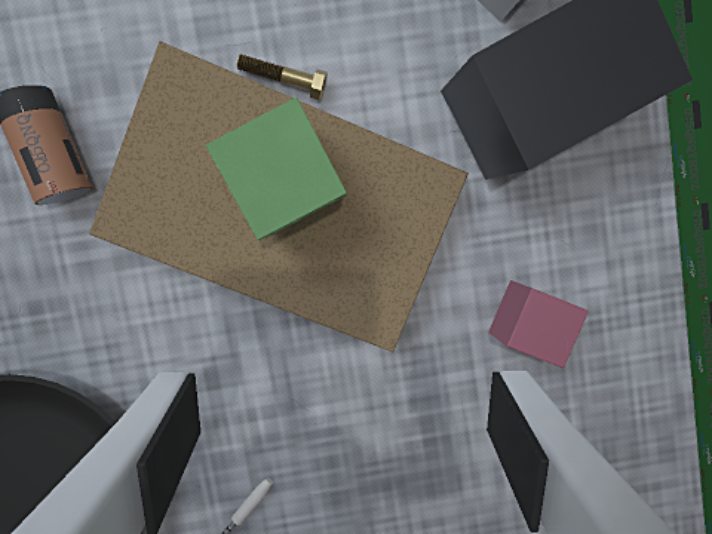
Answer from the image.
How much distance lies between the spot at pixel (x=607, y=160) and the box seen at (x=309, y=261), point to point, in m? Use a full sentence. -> The segment joining the spot at pixel (x=607, y=160) and the box seen at (x=309, y=261) has a length of 0.167 m.
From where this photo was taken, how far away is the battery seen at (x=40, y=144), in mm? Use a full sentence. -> Seen from the camera, the battery seen at (x=40, y=144) lies at a depth of 233 mm.
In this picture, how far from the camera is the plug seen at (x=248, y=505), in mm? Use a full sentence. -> From the viewpoint of this photo, the plug seen at (x=248, y=505) is 275 mm away.
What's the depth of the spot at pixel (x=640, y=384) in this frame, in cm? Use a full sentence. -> The depth of the spot at pixel (x=640, y=384) is 28.6 cm.
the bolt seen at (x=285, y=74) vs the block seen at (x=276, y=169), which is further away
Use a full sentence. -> Out of the bolt seen at (x=285, y=74) and the block seen at (x=276, y=169), the one further from the camera is the bolt.
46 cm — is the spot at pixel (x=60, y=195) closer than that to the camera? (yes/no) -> yes
